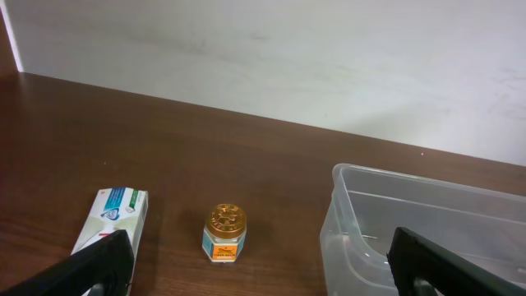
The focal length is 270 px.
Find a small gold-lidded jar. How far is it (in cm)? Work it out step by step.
Location: (225, 227)
Opposite edges: (221, 261), (228, 204)
Apparent size = sqrt((228 - 221)**2 + (261 - 204)**2) = 57 px
Real size ~ 5.8 cm
Depth = focal length * real size / apparent size = 270 * 5.8 / 57 = 27.5 cm
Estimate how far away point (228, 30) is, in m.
0.54
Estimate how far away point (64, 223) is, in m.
0.28
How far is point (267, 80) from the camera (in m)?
0.59
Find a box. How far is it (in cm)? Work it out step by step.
Location: (119, 208)
Opposite edges: (88, 217), (141, 229)
Apparent size = sqrt((141 - 88)**2 + (229 - 217)**2) = 54 px
Real size ~ 5.2 cm
Depth = focal length * real size / apparent size = 270 * 5.2 / 54 = 26.0 cm
